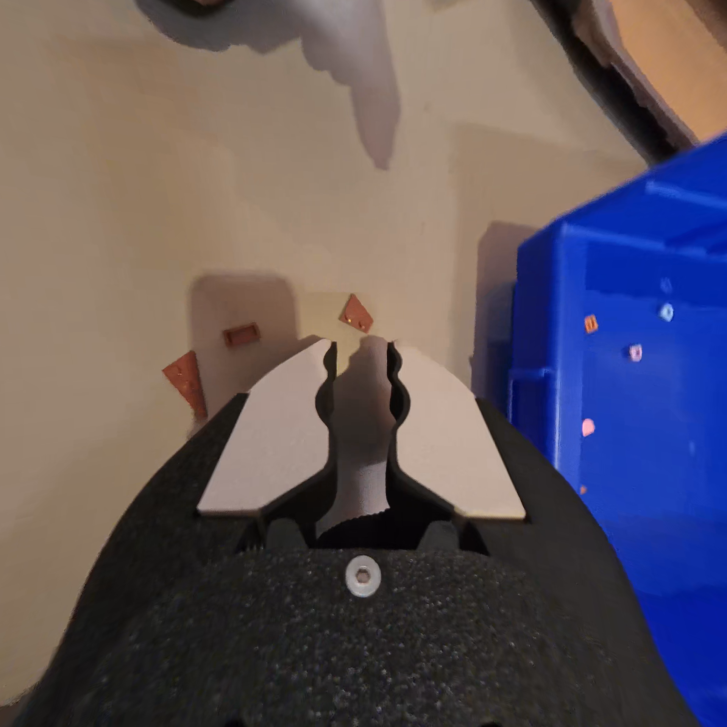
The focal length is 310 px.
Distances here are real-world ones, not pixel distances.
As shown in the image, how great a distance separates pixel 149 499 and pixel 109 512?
0.341 ft

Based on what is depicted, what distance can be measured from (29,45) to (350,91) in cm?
14.2

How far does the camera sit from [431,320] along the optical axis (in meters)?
0.167

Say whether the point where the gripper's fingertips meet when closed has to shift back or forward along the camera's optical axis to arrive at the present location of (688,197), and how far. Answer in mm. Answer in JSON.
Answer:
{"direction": "back", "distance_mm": 41}

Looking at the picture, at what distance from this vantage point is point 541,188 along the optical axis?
18.3cm

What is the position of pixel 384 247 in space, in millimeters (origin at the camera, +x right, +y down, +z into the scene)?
(11, -62, 163)

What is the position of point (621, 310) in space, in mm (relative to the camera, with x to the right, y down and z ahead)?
(158, -32, 187)

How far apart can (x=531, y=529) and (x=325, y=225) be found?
15.2 cm

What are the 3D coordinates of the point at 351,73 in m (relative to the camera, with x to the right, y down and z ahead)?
(-0.006, -0.154, 0.162)

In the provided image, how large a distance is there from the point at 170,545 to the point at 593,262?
0.628 ft

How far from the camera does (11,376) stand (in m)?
0.129

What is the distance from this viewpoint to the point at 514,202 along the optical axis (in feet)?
0.588

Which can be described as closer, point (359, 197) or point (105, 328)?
point (105, 328)

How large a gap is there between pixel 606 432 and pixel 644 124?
201 mm

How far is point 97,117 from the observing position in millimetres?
138

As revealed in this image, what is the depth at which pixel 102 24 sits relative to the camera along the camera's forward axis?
13.9 cm

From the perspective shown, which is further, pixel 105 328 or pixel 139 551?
pixel 105 328

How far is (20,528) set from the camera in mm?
128

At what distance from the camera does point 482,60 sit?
17.7 centimetres

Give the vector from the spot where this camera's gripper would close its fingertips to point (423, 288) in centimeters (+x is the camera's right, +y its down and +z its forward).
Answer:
(3.3, -3.2, 2.2)

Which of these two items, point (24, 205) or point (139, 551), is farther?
point (24, 205)

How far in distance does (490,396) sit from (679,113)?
0.224 metres

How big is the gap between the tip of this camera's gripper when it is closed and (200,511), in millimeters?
96

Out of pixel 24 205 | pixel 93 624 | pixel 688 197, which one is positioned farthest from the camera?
pixel 24 205

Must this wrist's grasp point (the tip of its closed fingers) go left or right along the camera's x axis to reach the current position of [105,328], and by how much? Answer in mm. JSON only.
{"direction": "left", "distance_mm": 115}

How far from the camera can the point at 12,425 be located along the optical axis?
129 mm

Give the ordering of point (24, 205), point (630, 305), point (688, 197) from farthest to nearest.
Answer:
point (630, 305) → point (24, 205) → point (688, 197)
